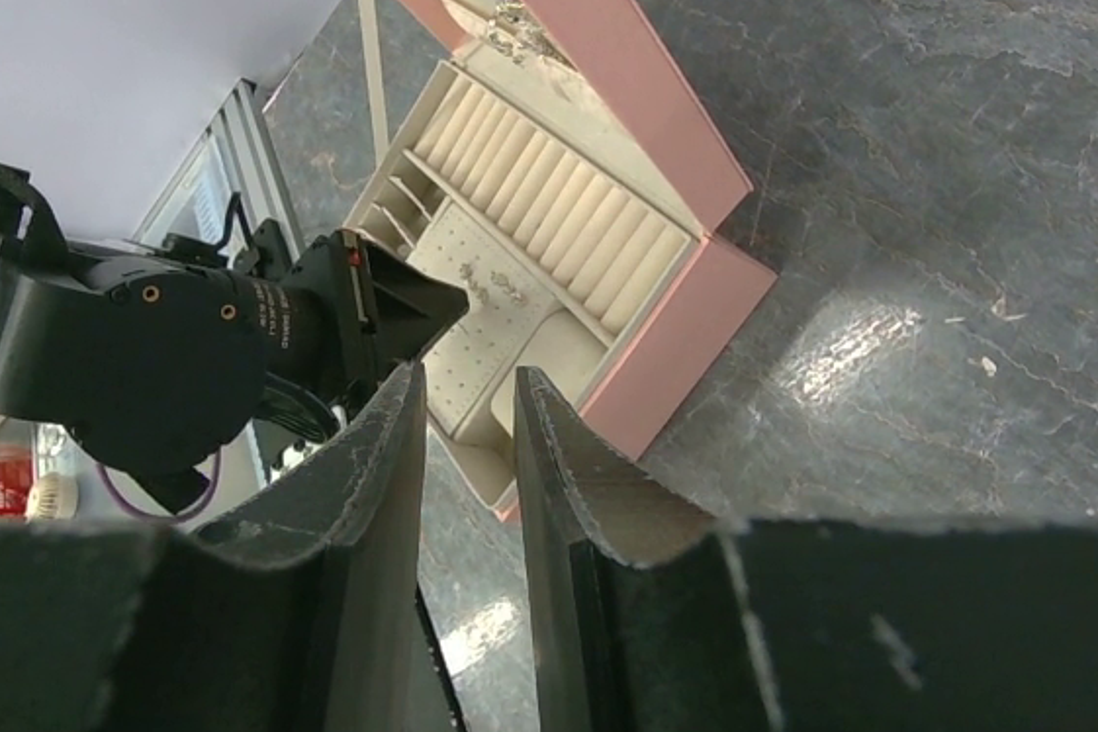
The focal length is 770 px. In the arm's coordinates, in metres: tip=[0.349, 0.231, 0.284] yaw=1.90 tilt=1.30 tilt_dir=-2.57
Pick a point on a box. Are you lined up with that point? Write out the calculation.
Box: pixel (558, 179)
Where the gripper would land if lowered vertically: (862, 476)
Offset right in the image ≈ -0.110 m
Offset up in the image ≈ 0.158 m
Image right, in the arm's axes = (cos(yaw), sin(yaw)) = (cos(1.90), sin(1.90)) = (-0.323, 0.946)
Image up, in the arm's axes = (-sin(yaw), cos(yaw)) = (-0.946, -0.323)
Move = offset right · image right + offset up · image up = -0.110 · (-0.323, 0.946) + 0.158 · (-0.946, -0.323) = (-0.114, -0.155) m
Goal = tip + move = (0.349, 0.231) + (-0.114, -0.155) = (0.235, 0.076) m
Length of the move = √((-0.114)² + (-0.155)²) = 0.192 m
Lined up (within 0.02 m)? 0.192 ≥ 0.02, so no
